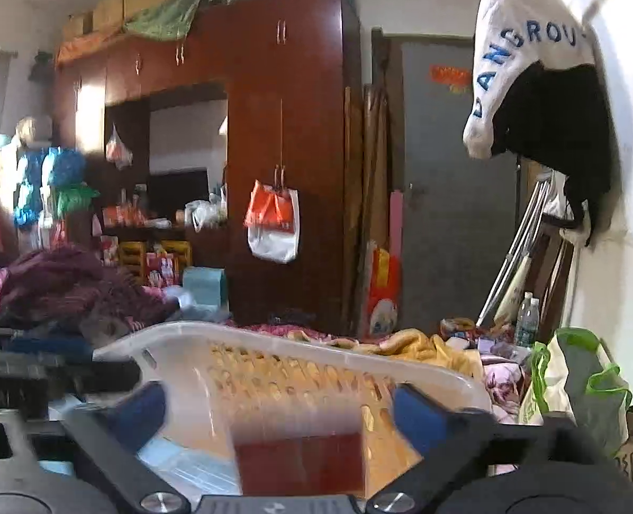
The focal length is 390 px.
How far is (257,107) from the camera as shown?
233.9 centimetres

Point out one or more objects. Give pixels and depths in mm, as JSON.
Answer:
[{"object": "white basket", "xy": [418, 372], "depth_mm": 264}]

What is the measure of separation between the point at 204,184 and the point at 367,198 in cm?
118.2

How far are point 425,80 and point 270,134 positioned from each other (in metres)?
1.062

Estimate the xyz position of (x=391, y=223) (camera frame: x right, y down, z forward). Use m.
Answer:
(0.498, -0.222, 2.582)

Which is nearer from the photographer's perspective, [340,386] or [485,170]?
[340,386]

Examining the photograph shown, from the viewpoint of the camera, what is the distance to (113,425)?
0.081 metres

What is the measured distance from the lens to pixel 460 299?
95.85 inches

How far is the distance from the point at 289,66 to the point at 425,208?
3.998 ft

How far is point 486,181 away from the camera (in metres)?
2.323

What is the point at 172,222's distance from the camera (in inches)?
107.92

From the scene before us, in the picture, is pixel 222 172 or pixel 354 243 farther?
pixel 222 172

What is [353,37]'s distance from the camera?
236.1 cm

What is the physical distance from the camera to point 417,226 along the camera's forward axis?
2475 mm

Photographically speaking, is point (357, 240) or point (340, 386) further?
point (357, 240)

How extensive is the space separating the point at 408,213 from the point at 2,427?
2.529 metres

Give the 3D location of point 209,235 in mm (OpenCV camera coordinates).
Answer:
(-705, -152, 2555)

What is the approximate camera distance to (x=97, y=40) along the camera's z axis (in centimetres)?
260.8
